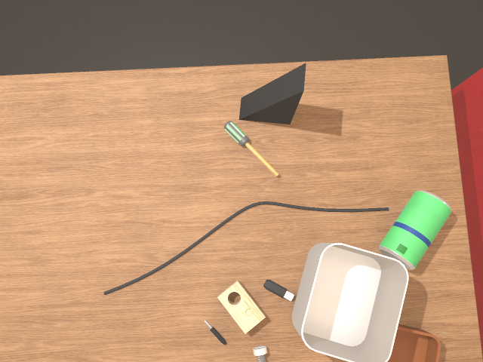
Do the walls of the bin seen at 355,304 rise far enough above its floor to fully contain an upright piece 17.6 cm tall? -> no
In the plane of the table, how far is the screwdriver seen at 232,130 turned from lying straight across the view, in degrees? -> 46 deg
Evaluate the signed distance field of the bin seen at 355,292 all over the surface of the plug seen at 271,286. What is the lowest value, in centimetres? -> 0.6 cm
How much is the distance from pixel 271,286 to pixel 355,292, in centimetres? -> 14.5 cm
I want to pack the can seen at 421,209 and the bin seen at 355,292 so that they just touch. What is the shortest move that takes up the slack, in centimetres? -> 1.3 cm
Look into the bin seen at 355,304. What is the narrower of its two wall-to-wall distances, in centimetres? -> 12.7 cm
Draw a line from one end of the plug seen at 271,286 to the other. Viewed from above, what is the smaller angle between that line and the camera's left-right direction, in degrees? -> 28 deg
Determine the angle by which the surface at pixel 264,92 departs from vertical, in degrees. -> 27 deg
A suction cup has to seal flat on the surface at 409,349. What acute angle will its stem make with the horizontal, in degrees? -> 90 deg
